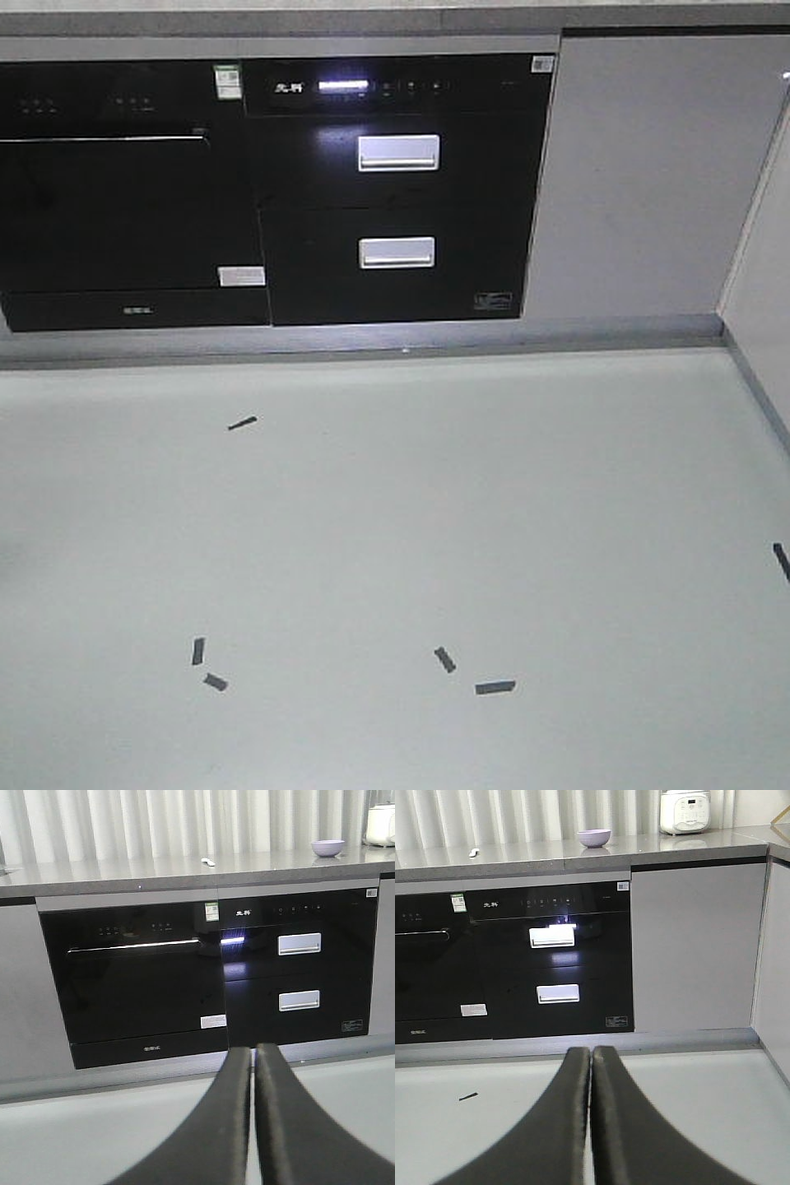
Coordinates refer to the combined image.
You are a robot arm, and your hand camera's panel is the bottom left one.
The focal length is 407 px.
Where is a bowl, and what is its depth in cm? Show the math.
Pixel: (328, 846)
Opposite edges: (312, 848), (342, 848)
Size in the image = 342 - 312 = 30 px
Actual size ≈ 11.3 cm
Depth = focal length · actual size / size in the image = 407 · 11.3 / 30 = 153.3 cm
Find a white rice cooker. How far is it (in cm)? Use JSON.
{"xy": [393, 825], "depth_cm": 180.6}
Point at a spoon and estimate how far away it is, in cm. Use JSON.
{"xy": [208, 863], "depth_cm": 159.3}
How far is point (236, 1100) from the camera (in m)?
0.086
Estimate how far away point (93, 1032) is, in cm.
151.0
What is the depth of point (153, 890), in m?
1.357
